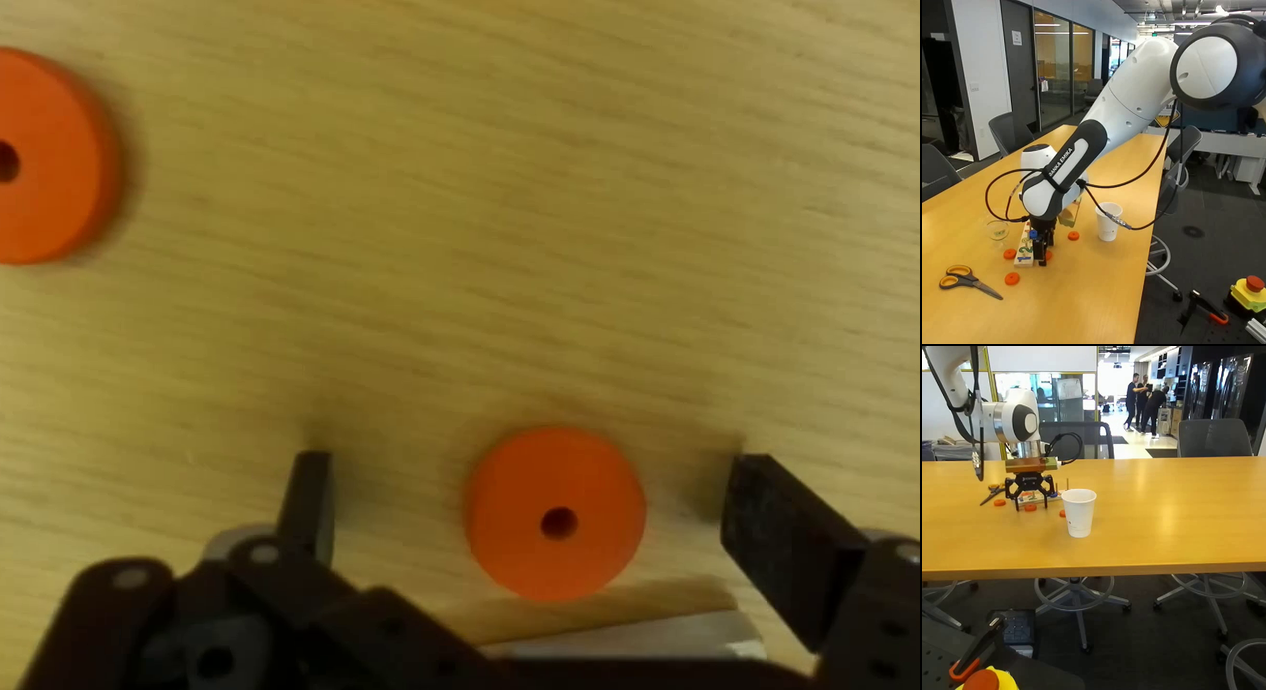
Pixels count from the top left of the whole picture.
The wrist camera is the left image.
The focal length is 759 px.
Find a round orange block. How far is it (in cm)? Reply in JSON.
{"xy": [522, 516], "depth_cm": 15.4}
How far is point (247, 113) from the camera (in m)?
0.138
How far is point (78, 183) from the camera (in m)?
0.133
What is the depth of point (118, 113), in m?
0.138
